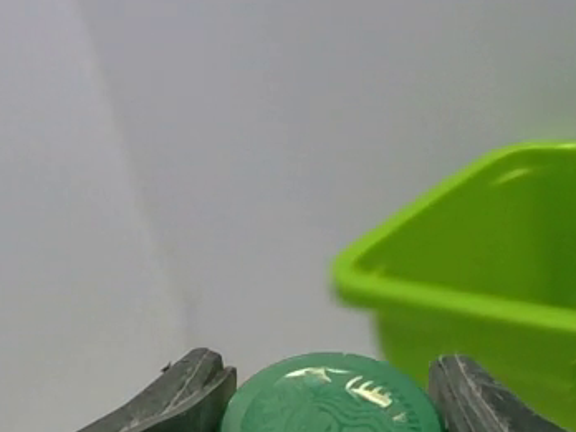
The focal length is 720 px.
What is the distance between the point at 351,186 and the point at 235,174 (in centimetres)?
15.6

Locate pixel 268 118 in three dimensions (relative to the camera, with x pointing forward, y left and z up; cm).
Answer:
(80.9, 1.9, 10.6)

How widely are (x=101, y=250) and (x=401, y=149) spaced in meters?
0.402

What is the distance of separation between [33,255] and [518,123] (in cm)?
54.2

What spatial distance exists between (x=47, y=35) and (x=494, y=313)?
2.132 ft

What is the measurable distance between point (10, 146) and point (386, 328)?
520mm

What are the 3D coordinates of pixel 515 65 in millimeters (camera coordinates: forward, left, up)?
(640, -204, 134)

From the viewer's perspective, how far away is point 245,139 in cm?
83.9

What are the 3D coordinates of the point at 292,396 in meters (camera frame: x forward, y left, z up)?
(0.130, -0.001, -0.033)

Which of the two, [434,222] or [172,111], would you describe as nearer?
[434,222]

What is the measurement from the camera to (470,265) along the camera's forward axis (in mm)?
592

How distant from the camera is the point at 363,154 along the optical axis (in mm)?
761

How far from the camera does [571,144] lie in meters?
0.617

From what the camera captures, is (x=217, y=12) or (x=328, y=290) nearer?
(x=217, y=12)

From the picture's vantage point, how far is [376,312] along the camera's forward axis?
44.7cm

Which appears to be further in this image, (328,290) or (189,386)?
(328,290)

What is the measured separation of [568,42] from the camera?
1.995 ft

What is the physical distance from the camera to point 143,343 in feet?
3.160

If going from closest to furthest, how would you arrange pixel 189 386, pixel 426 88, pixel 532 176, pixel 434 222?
1. pixel 189 386
2. pixel 434 222
3. pixel 532 176
4. pixel 426 88

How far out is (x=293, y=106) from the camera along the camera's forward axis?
78.6 centimetres

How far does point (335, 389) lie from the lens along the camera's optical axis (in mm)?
130

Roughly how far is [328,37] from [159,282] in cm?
42.5

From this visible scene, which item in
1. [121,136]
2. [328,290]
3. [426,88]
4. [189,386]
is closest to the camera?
[189,386]
